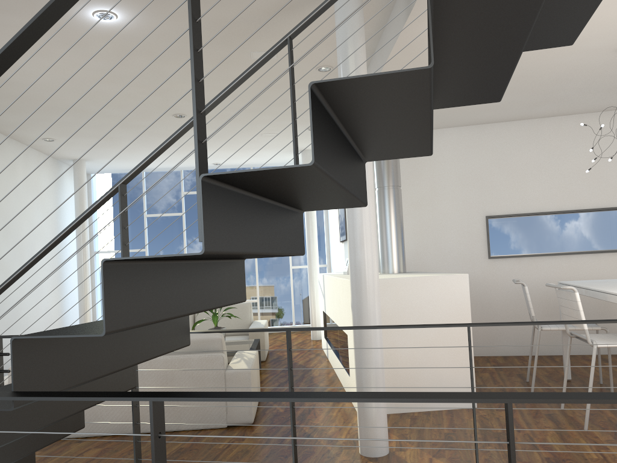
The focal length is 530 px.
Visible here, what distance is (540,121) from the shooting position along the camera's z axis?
498 centimetres

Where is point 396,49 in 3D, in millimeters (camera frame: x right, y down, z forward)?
(518, -1160, 3156)

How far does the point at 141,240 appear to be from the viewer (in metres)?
7.67

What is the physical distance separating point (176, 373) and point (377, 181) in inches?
89.9

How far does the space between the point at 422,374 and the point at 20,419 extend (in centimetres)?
239

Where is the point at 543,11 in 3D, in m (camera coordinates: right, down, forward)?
(0.69, -0.68, 1.56)

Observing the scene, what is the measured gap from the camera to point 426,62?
11.2ft

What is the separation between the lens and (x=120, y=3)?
2.86 metres

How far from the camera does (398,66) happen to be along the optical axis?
11.3 ft

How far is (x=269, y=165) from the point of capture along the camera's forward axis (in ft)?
25.3

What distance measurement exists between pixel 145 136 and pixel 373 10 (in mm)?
3351

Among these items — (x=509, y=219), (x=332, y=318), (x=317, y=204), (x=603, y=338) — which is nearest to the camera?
(x=317, y=204)

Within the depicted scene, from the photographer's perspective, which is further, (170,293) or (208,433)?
(208,433)

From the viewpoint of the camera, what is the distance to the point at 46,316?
607cm

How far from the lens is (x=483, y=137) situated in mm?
5092

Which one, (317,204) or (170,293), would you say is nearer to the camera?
(170,293)

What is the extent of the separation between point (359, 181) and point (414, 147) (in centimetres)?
21

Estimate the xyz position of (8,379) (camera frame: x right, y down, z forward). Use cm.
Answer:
(-178, 79, 317)

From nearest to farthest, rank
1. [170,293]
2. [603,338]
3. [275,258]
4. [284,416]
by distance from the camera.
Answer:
[170,293] → [603,338] → [284,416] → [275,258]

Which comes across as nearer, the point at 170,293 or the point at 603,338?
the point at 170,293

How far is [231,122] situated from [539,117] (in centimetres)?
293

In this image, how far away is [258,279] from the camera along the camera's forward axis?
771 cm

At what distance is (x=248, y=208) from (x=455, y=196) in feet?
13.3
